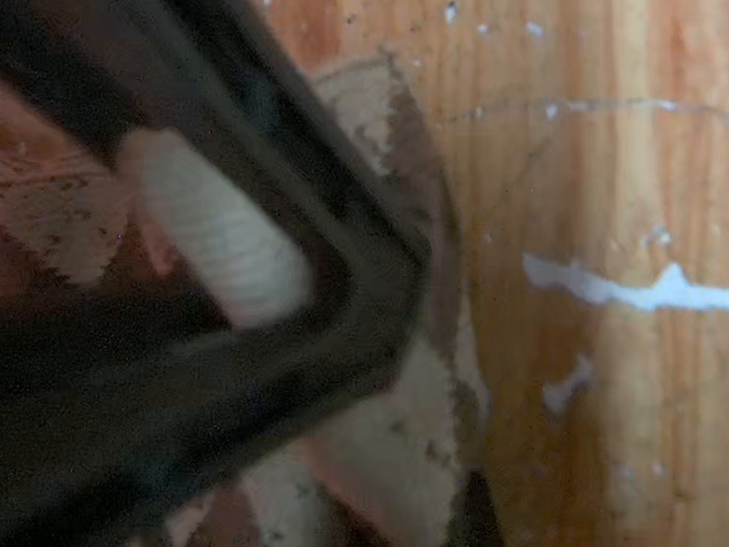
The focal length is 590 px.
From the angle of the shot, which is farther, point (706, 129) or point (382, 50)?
point (382, 50)

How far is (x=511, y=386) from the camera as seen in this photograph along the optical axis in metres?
0.099

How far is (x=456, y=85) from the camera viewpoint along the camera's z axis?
3.57 inches

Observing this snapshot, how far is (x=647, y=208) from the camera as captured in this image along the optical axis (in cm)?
8.0

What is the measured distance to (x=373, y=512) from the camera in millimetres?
84

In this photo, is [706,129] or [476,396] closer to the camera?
[706,129]

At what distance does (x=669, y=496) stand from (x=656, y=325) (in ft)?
0.077

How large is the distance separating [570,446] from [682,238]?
3.5cm

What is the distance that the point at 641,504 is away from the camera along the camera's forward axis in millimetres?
92

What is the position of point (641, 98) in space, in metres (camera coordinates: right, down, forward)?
(0.039, -0.023, 0.077)

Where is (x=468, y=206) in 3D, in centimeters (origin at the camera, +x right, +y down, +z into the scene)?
(1.7, -1.1, 9.5)

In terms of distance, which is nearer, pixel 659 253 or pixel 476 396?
pixel 659 253

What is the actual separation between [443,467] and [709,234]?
0.046 metres

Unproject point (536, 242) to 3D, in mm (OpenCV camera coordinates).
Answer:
(27, -5, 90)

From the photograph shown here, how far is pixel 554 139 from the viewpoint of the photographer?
0.085 metres

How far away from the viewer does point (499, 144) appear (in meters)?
0.089

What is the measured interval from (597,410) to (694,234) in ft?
0.095

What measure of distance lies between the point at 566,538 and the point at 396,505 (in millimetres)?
34

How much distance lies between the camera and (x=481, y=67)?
0.288 feet

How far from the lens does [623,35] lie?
7.6 cm
